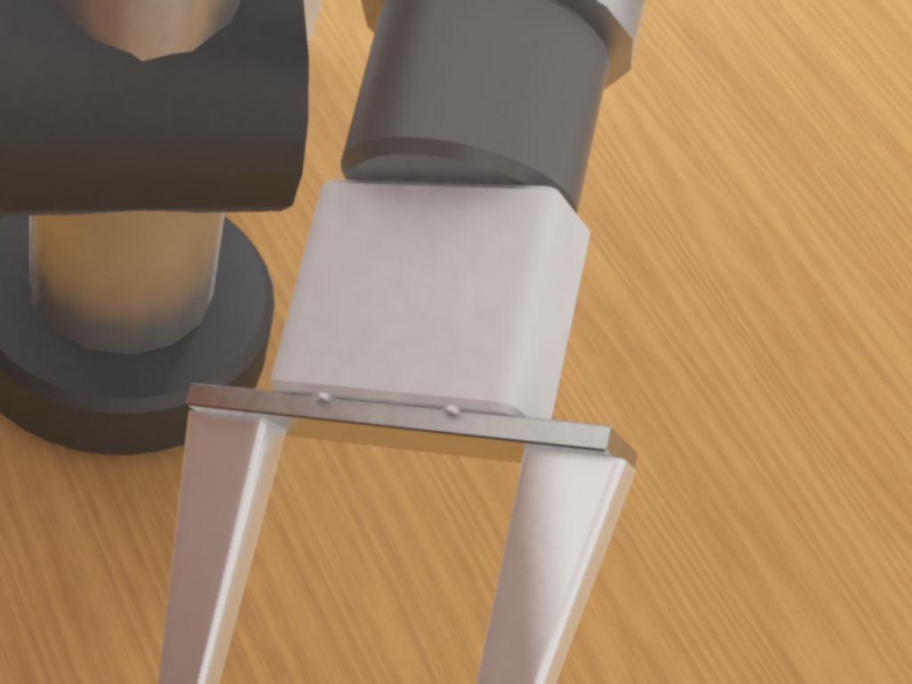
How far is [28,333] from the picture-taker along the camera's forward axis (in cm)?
60.7

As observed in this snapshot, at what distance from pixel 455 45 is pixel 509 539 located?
0.380 ft

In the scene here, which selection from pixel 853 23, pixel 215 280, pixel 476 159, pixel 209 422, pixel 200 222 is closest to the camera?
pixel 476 159

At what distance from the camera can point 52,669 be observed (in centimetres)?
56.1

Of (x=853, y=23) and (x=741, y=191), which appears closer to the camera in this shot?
(x=741, y=191)

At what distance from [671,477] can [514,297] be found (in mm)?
328

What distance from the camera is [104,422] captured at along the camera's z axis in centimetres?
60.1

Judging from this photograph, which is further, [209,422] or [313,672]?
[313,672]

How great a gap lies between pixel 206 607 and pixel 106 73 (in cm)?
20.2

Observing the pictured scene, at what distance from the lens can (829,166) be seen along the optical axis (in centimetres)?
82.6

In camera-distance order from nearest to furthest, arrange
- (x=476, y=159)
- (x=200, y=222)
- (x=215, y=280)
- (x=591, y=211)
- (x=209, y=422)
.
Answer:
(x=476, y=159), (x=209, y=422), (x=200, y=222), (x=215, y=280), (x=591, y=211)

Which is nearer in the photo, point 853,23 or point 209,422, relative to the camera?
point 209,422

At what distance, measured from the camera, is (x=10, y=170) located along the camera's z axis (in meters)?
0.509

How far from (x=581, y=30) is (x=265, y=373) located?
0.312 m

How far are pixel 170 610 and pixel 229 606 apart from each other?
0.014 metres

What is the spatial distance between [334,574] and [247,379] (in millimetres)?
86

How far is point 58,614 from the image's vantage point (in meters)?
0.574

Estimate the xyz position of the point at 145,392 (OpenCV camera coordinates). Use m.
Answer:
(-0.117, 0.019, 0.601)

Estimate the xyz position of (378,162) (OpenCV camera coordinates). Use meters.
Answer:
(-0.019, -0.043, 0.380)

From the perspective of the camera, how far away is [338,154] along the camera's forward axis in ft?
2.478

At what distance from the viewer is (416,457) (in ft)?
2.140

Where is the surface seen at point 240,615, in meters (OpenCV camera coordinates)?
(-0.079, 0.101, 0.589)

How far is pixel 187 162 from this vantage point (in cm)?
52.4
